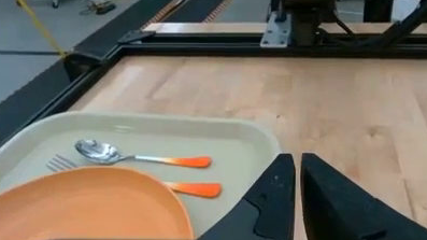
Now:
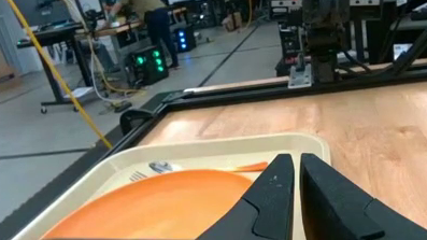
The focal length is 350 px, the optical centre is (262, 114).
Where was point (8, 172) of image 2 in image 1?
out of view
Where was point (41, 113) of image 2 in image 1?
[16, 5]
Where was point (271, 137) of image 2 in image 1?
[217, 122]
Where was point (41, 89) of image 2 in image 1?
out of view
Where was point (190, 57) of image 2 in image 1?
out of view
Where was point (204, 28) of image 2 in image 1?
out of view
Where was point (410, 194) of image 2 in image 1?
hidden
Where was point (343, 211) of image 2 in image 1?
on the gripper
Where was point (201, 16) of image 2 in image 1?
out of view
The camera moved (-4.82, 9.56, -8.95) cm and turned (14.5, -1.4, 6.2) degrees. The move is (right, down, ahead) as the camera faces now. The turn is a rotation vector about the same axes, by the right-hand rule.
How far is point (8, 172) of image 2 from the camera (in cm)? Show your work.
In image 1: out of view, so can't triangulate
Depth ~ 279.1 cm
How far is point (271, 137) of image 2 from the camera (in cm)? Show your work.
In image 1: (217, 122)
Lens distortion: small
Without the rotation = (217, 122) rotated by (-14.5, 1.4, -6.2) degrees = (230, 217)
Shift in y = 217 - 137 = 80 px
Pixels from centre = 217 - 114 = 103 px
Depth = (focal length * move down - pixels from centre * move ahead) / shift = (350 * 9.56 - 103 * (-8.95)) / 80 = (3346 - (-921.85)) / 80 = 4267.85 / 80 = 53.3 cm
